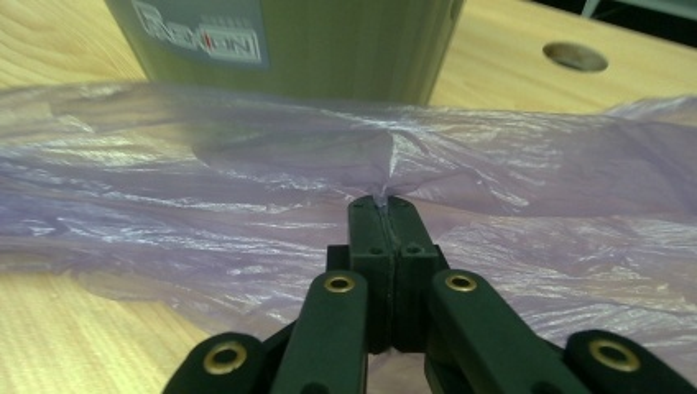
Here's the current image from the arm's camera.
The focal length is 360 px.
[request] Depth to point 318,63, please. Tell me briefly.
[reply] From where the picture was taken, point 318,63 is about 13.6 centimeters away.
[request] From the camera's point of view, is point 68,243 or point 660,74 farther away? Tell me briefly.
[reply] Checking point 660,74 against point 68,243, the farther from the camera turns out to be point 660,74.
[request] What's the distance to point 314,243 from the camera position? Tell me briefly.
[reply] Point 314,243 has a depth from the camera of 15.5 centimeters.
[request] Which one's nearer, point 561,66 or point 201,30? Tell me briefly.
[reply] Of point 561,66 and point 201,30, the shallower in depth is point 201,30.
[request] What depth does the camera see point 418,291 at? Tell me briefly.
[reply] The distance from the camera to point 418,291 is 7.9 centimeters.
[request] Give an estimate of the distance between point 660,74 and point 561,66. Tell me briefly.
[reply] The straight-line distance between point 660,74 and point 561,66 is 7.4 centimeters.
